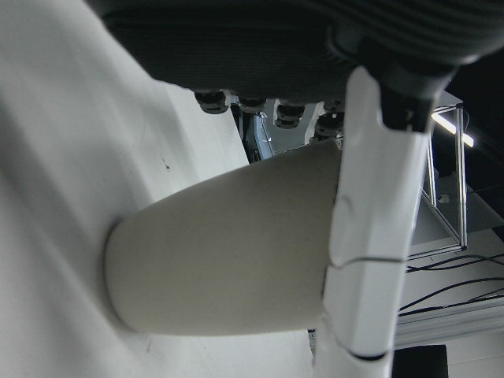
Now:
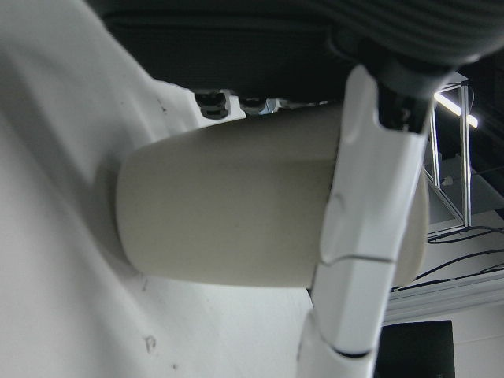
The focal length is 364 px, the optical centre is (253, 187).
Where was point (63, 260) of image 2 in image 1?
[81, 337]
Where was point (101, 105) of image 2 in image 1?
[113, 181]
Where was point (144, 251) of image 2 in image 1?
[150, 321]
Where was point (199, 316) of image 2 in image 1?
[197, 365]
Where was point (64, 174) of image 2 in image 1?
[82, 256]
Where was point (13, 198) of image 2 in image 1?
[42, 289]
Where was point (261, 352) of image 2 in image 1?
out of view
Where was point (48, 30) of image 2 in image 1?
[70, 124]
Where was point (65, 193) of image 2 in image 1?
[83, 274]
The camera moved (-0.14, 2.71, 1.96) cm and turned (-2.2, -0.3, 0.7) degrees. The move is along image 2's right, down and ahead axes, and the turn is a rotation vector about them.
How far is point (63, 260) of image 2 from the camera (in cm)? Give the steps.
In image 1: (81, 337)
Lens distortion: small
Corrected for the turn = (81, 337) rotated by (2.2, 0.3, -0.7) degrees = (88, 323)
Disparity in y = 323 - 260 = 63 px
Pixels from centre = 323 - 187 = 136 px
Depth = (focal length * move down - pixels from centre * move ahead) / disparity = (364 * 2.71 - 136 * 1.96) / 63 = (986.44 - 266.56) / 63 = 719.88 / 63 = 11.4 cm
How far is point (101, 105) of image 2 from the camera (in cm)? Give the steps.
In image 1: (113, 181)
Lens distortion: small
Corrected for the turn = (113, 181) rotated by (2.2, 0.3, -0.7) degrees = (115, 169)
Disparity in y = 169 - 105 = 64 px
Pixels from centre = 169 - 187 = -18 px
Depth = (focal length * move down - pixels from centre * move ahead) / disparity = (364 * 2.71 - (-18) * 1.96) / 64 = (986.44 - (-35.28)) / 64 = 1021.72 / 64 = 16.0 cm
